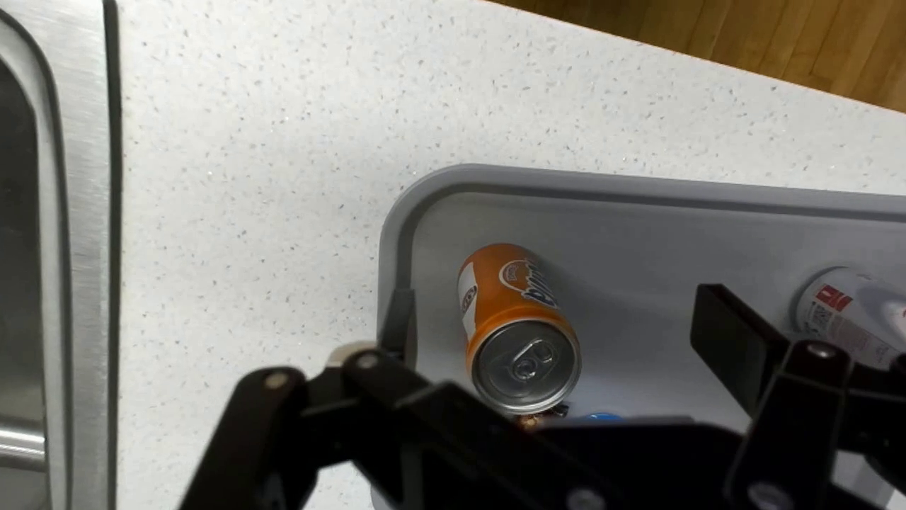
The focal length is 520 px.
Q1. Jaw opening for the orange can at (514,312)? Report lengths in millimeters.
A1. Best guess: 50 millimeters.

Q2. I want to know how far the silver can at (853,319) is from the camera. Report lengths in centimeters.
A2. Its depth is about 31.6 centimeters.

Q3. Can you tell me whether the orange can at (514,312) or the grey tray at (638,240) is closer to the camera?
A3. The orange can is in front.

